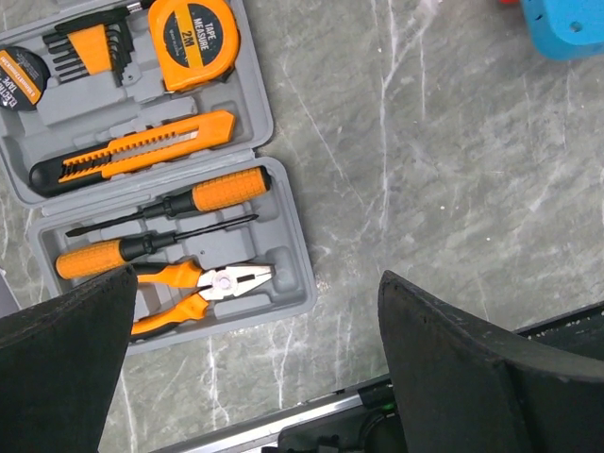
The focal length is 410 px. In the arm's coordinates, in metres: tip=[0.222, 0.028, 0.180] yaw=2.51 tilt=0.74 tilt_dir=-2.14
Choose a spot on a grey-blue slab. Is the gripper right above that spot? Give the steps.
Grey-blue slab: at (431, 118)
Spot straight below the gripper: (278, 220)
Error right in the image ~ 0.112 m
Error up in the image ~ 0.077 m
Image right, in the arm's axes = (cos(yaw), sin(yaw)) = (cos(2.51), sin(2.51)) = (-0.807, 0.590)
Image up, in the arm's axes = (-sin(yaw), cos(yaw)) = (-0.590, -0.807)
Move = error right * image right + error up * image up = 0.112 * (-0.807, 0.590) + 0.077 * (-0.590, -0.807) = (-0.136, 0.004) m
Goal = tip + move = (0.222, 0.028) + (-0.136, 0.004) = (0.086, 0.032) m
Length of the move = sqrt((-0.136)**2 + 0.004**2) = 0.136 m
Lined up (within 0.02 m)? 0.136 >= 0.02, so no
